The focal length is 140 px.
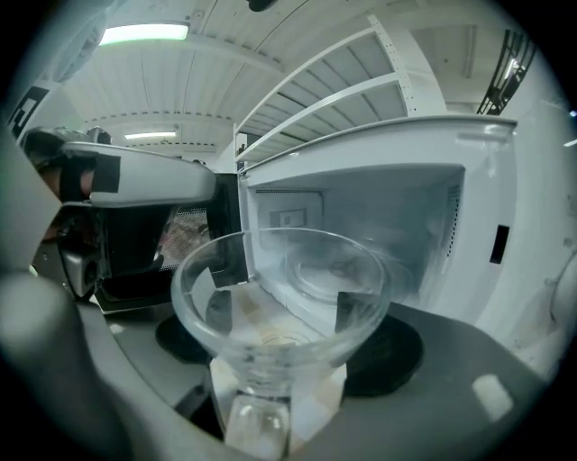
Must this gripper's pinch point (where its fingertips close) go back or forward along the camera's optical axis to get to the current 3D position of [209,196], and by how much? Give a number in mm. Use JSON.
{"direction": "back", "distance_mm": 24}

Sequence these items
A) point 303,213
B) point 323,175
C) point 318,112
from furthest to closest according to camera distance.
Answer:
1. point 318,112
2. point 303,213
3. point 323,175

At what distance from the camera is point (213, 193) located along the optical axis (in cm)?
8.4

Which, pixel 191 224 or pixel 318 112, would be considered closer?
pixel 191 224

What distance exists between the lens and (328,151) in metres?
0.11

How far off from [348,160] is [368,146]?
1.9cm

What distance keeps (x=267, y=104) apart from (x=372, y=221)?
1.50 meters

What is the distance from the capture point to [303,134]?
1.08 m

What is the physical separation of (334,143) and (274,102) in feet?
4.97

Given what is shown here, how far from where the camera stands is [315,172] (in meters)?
0.13

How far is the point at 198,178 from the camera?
0.07m

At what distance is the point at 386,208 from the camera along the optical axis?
0.934 ft

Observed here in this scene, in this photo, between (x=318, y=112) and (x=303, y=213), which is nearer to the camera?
(x=303, y=213)

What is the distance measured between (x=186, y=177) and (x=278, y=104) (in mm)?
1617

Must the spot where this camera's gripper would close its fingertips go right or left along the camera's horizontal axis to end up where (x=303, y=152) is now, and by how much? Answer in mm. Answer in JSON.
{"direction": "right", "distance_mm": 25}

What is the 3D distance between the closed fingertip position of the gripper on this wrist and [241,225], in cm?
18.5

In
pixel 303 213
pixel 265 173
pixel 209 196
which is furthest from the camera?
pixel 303 213

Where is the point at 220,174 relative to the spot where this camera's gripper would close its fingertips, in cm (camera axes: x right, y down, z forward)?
(-10.9, -15.0, 11.6)

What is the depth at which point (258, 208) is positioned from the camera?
0.883 feet

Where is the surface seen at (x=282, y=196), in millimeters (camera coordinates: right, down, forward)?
(-7, -74, 313)

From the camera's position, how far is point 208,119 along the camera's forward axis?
241.7 centimetres

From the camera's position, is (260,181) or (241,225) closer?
(260,181)

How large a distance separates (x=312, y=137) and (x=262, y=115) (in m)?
0.69

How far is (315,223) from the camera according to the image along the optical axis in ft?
1.38

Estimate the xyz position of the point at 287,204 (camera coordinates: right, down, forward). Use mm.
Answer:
(4, -60, 343)

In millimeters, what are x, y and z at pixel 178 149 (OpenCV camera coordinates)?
(-3472, -2564, 3417)

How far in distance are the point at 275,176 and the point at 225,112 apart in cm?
362.2
